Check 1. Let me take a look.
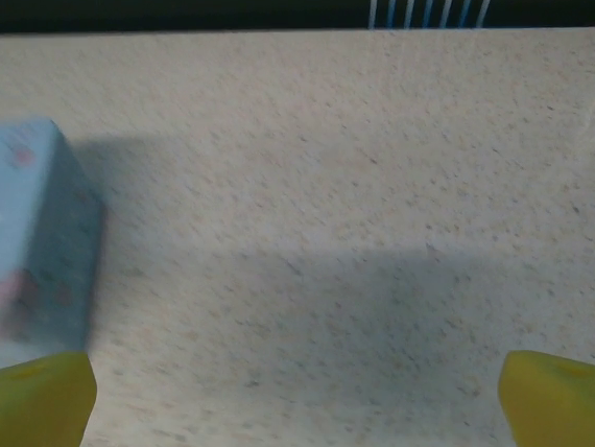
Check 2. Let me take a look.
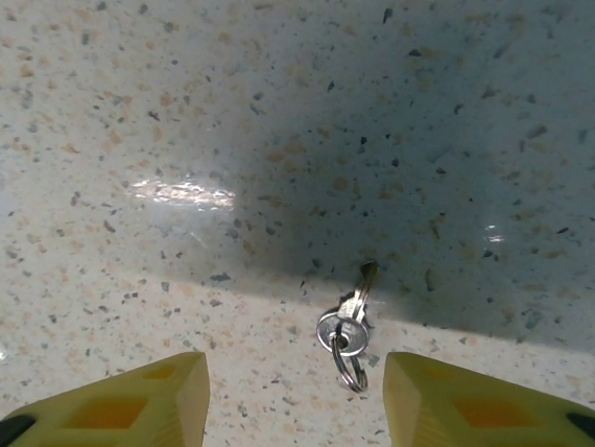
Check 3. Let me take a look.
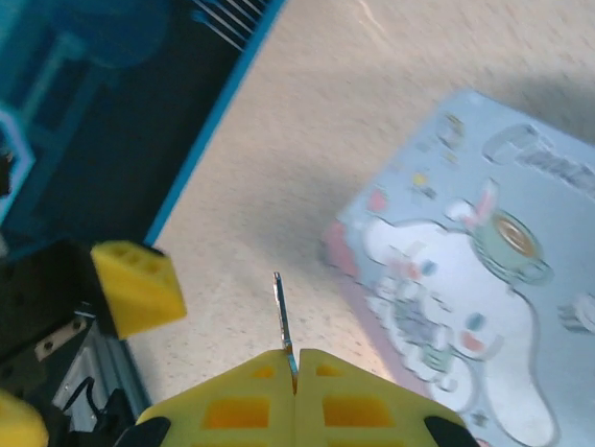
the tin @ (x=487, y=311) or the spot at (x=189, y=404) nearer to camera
the spot at (x=189, y=404)
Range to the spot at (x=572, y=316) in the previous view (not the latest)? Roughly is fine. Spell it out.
ninety-eight millimetres
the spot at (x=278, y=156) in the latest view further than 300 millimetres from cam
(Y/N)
Y
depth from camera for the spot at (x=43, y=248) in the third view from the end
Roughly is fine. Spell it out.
one hundred ninety-three millimetres
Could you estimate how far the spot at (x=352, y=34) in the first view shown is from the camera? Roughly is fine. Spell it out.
four hundred six millimetres
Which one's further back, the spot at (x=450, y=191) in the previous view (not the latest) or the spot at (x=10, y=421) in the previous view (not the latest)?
the spot at (x=450, y=191) in the previous view (not the latest)
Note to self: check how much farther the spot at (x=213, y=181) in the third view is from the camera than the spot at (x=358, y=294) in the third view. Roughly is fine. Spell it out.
three hundred sixty-three millimetres
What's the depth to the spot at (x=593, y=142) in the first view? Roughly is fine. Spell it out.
three hundred eight millimetres
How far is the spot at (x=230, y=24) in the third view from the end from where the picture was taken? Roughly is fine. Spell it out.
four hundred forty-one millimetres
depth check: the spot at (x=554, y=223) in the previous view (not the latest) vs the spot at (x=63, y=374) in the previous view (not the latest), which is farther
the spot at (x=63, y=374) in the previous view (not the latest)
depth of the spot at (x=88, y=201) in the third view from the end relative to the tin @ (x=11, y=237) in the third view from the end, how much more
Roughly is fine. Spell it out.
seventy-three millimetres
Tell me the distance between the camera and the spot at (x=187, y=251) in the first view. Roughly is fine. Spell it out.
two hundred sixty-three millimetres
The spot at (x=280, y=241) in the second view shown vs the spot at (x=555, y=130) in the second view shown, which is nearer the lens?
the spot at (x=555, y=130) in the second view shown
